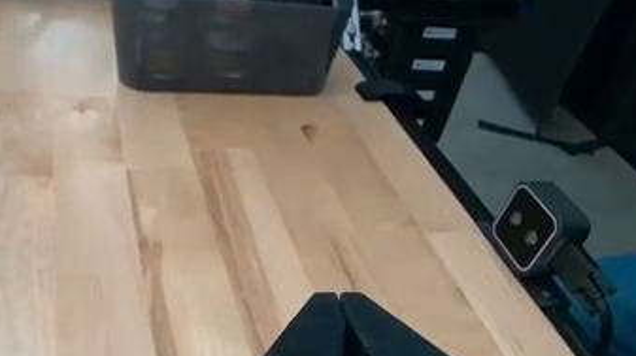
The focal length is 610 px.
Query: Quick one: depth of the point at (502, 238)? Tell me briefly.
Result: Somewhere near 0.40 m.
Query: For this image, determine the depth of the point at (519, 59). Answer in a sentence.
Result: The camera is 2.43 m from the point at (519, 59).
Query: How far does the point at (87, 300) sit from the point at (631, 85)? Tell me briefly.
Result: Just about 2.30 m.
Query: what depth is the point at (587, 178) at
Answer in a sentence.
Result: The camera is 2.17 m from the point at (587, 178).
Query: The point at (591, 196) or the point at (87, 300): which one is nearer the camera? Answer in a sentence.
Result: It looks like the point at (87, 300) is nearer.
Query: Is the point at (631, 85) further away from the camera than the point at (414, 38)?
Result: yes
